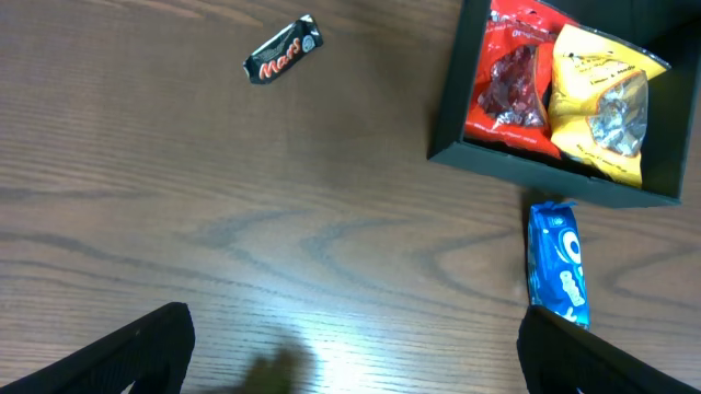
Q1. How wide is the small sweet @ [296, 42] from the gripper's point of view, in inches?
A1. 1.2

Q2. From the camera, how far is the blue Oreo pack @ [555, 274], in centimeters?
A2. 32.3

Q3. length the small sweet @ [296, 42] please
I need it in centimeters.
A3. 8.2

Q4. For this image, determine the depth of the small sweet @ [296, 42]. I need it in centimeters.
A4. 33.5

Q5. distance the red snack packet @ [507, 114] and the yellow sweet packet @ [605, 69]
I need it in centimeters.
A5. 10.2

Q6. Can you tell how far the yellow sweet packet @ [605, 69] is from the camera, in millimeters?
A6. 327

